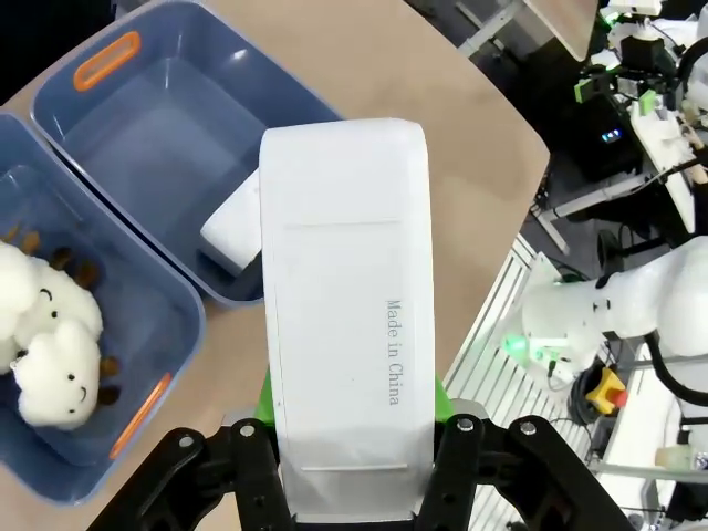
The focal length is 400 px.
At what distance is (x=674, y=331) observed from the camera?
0.403 m

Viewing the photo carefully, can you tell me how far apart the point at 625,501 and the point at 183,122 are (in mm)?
1170

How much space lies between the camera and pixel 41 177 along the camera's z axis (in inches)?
11.69

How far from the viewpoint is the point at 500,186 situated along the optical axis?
568 mm

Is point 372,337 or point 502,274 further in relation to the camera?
point 502,274

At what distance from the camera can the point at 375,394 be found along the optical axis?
0.103 metres

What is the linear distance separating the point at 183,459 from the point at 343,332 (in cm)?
5.5

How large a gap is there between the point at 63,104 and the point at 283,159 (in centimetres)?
33.4

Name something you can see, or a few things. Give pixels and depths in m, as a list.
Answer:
- basket [145, 145]: 0.352 m

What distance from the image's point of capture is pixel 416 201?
0.101 meters

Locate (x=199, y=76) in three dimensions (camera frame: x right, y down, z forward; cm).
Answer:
(-17.1, -21.7, 38.9)

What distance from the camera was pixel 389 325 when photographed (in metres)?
0.102

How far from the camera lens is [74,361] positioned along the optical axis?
0.775 ft

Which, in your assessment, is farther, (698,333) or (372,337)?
(698,333)

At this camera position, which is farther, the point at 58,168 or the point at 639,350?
the point at 639,350

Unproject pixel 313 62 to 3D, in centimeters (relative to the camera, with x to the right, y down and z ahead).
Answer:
(-5.1, -27.0, 47.0)

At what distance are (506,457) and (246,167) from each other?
1.214 feet

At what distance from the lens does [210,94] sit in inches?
15.40
